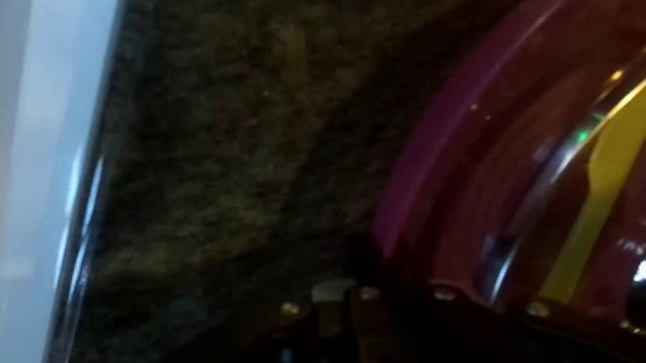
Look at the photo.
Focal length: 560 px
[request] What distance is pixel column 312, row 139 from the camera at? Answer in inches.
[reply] 6.8 in
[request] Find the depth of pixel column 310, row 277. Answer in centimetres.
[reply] 19.9 cm
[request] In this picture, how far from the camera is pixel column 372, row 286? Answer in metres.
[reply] 0.134 m
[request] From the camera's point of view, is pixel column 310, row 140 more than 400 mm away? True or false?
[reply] False
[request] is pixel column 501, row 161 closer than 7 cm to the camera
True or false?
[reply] False
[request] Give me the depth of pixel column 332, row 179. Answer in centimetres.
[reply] 18.3 cm
